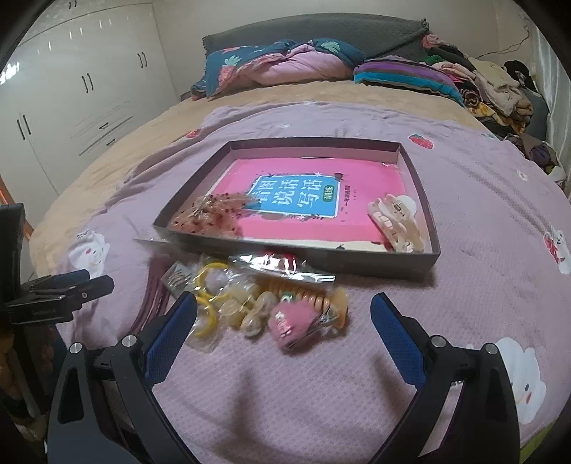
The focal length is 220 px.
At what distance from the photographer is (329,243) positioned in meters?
0.221

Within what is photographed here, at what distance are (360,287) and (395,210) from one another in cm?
8.3

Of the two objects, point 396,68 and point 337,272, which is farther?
point 396,68

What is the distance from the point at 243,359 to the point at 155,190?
0.362 metres

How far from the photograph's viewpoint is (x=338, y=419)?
0.110 m

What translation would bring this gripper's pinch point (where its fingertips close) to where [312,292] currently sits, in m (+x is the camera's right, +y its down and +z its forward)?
(0.022, 0.010, 0.043)

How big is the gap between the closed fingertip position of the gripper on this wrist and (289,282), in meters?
0.047

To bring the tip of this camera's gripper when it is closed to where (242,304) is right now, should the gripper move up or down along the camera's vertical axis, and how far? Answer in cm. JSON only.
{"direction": "down", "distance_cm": 2.1}

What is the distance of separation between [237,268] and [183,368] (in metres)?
0.106

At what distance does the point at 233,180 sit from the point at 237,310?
0.230 meters

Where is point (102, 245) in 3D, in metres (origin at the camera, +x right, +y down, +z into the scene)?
(-0.320, 0.019, 0.290)

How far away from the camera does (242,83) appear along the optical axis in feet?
3.603

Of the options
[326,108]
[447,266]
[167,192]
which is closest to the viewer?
[447,266]

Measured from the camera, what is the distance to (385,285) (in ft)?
0.591

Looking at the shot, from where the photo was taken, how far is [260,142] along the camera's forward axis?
36.2cm

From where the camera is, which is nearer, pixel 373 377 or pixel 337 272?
pixel 373 377

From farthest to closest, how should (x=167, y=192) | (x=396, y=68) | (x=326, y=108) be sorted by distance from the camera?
(x=396, y=68) > (x=326, y=108) > (x=167, y=192)

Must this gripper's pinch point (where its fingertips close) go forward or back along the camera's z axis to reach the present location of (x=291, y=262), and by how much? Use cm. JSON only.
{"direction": "forward", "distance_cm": 4.7}

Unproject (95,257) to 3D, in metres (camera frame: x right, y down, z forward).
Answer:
(-0.328, 0.040, 0.276)

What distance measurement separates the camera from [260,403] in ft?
0.418

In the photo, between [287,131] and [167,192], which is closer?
[167,192]

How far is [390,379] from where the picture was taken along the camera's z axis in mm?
123

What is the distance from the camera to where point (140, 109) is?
1.779m

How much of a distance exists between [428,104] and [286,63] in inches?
32.61

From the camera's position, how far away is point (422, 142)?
0.359 meters

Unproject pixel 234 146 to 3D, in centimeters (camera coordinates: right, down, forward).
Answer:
(-9.2, -16.3, 37.5)

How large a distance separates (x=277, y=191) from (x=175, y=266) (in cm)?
16.3
